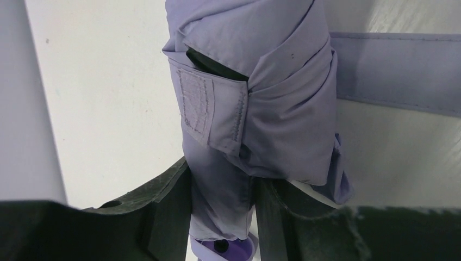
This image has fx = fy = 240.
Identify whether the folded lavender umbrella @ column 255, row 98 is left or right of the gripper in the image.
right
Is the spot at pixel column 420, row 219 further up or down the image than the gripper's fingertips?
down
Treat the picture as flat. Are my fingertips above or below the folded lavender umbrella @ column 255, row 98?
below
